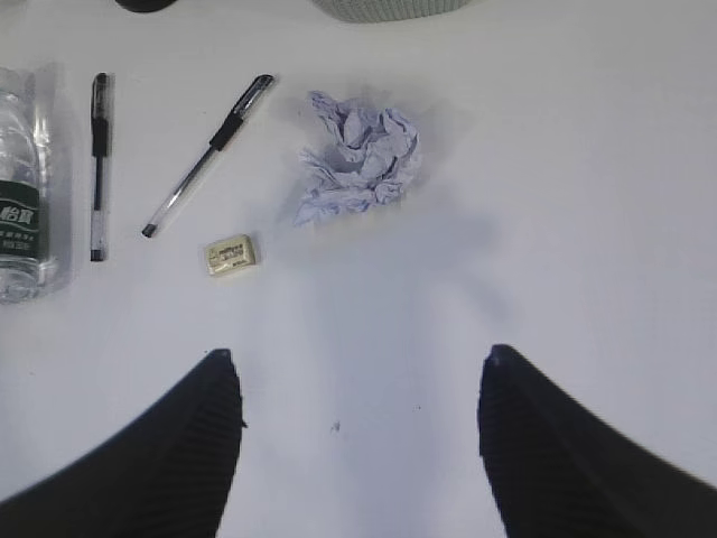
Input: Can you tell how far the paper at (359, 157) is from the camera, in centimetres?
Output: ~37.0 centimetres
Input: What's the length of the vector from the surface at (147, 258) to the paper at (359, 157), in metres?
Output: ~0.178 metres
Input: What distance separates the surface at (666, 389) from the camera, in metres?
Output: ~0.329 metres
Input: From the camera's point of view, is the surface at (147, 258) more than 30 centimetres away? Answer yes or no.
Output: Yes
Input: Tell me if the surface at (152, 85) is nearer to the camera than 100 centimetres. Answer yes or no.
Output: Yes
